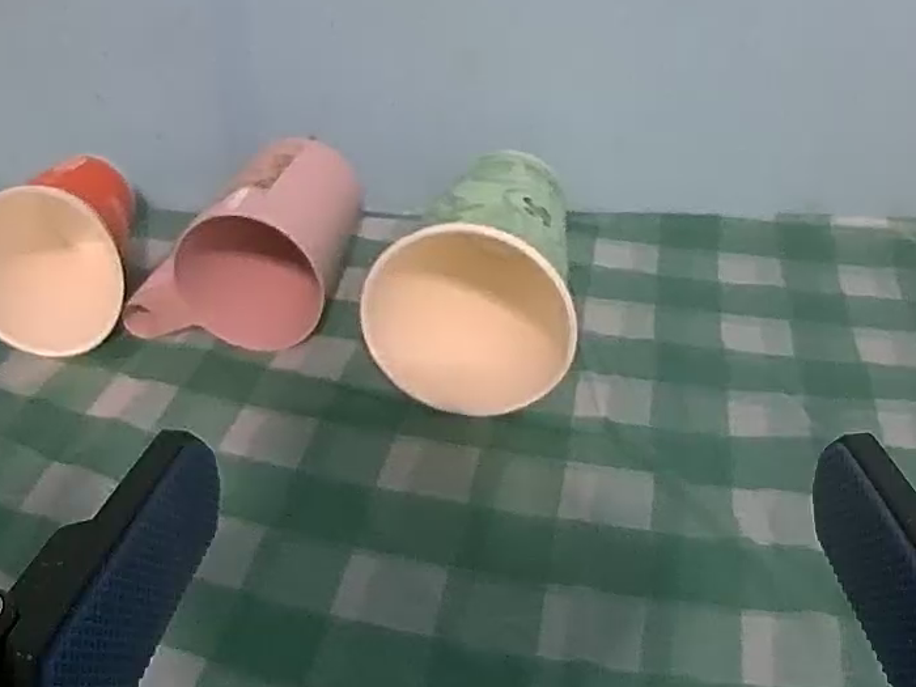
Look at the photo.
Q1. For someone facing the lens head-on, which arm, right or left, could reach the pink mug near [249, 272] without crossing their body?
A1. Right.

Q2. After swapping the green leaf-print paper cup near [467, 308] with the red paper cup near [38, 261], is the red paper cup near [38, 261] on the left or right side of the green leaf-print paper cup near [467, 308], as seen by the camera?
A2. Right.

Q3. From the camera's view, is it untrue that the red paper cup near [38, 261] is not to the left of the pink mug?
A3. Yes.

